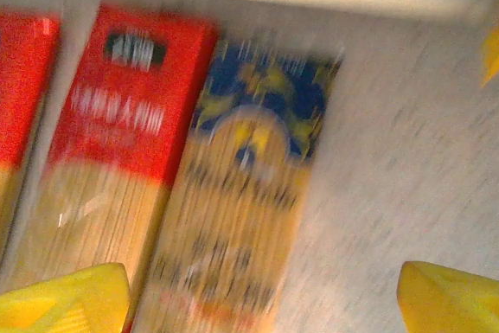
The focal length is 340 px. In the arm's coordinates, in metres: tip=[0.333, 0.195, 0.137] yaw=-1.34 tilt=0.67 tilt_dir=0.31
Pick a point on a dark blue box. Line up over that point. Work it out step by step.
Dark blue box: pixel (239, 202)
Where the gripper would land: (273, 253)
Error right in the picture ≈ -0.018 m
Error up in the picture ≈ 0.027 m
Picture right, in the arm's axes = (cos(yaw), sin(yaw)) = (cos(-1.34), sin(-1.34)) = (0.229, -0.973)
Picture up, in the arm's axes = (-sin(yaw), cos(yaw)) = (0.973, 0.229)
Move = error right * picture right + error up * picture up = -0.018 * (0.229, -0.973) + 0.027 * (0.973, 0.229) = (0.022, 0.024) m
Goal = tip + move = (0.333, 0.195) + (0.022, 0.024) = (0.355, 0.219) m
Length of the move = sqrt(0.022^2 + 0.024^2) = 0.033 m
Lined up to begin with (within 0.02 m)? 0.033 >= 0.02, so no
